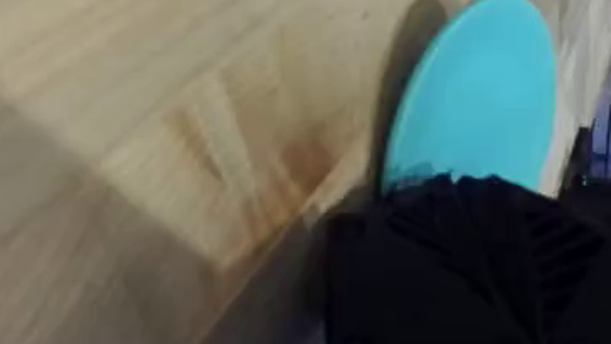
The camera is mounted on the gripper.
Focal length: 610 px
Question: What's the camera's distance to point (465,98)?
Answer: About 8.0 in.

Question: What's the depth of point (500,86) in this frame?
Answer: About 8.2 in.

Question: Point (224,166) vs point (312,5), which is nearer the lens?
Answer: Point (224,166).

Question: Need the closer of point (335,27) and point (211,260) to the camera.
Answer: Point (211,260).

